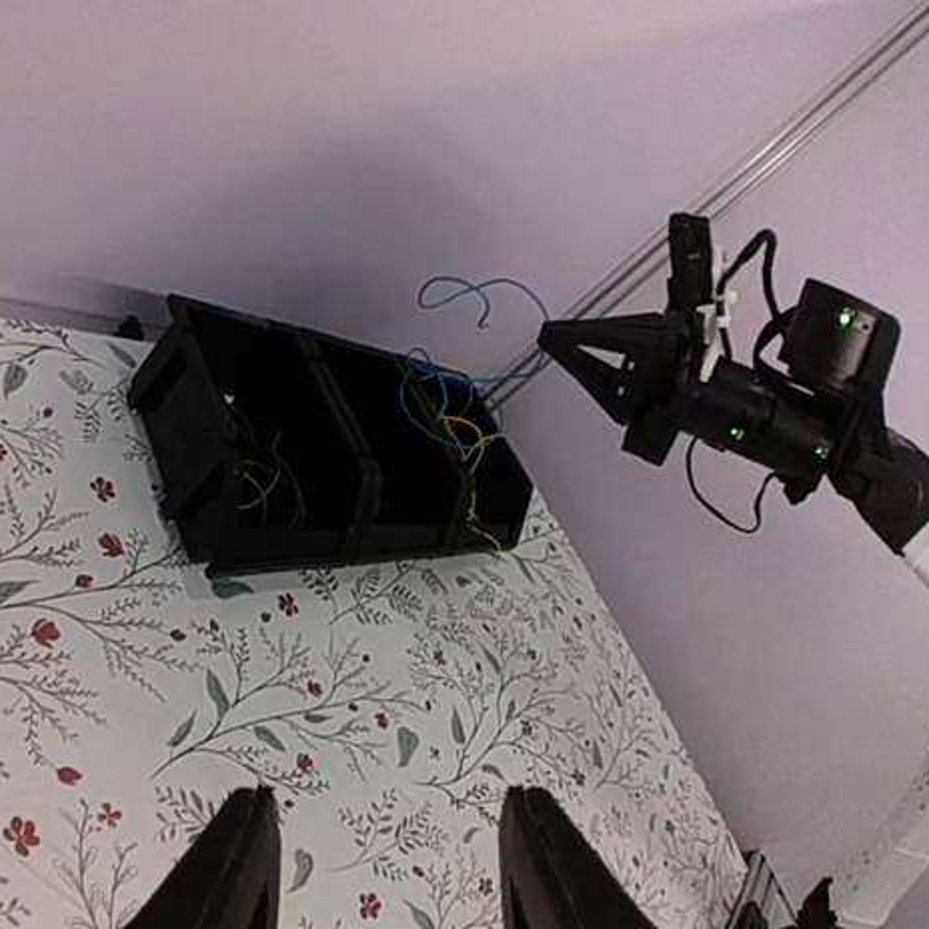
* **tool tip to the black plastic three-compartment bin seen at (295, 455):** 40.2 cm
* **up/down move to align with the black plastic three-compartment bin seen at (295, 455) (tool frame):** down 11.1 cm
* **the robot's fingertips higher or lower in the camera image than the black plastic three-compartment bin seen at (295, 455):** lower
